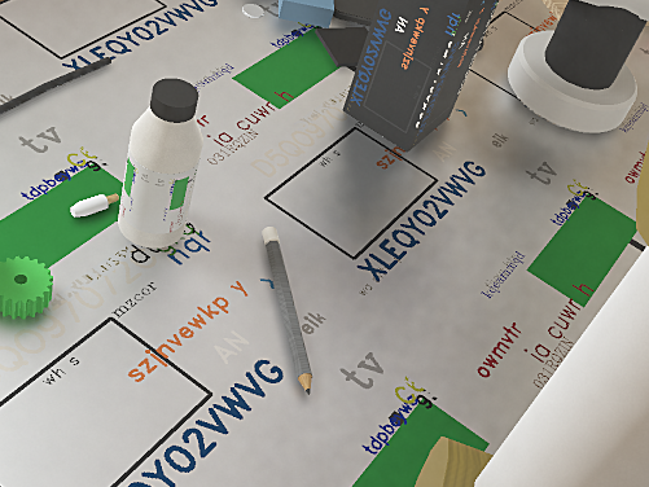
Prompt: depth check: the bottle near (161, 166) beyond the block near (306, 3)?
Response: nope

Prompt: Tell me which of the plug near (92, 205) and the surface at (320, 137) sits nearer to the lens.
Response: plug near (92, 205)

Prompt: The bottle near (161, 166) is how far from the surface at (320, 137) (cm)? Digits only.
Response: 21.9

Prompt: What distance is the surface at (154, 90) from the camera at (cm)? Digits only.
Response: 65.1

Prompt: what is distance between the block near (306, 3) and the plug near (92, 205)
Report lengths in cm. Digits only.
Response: 34.2

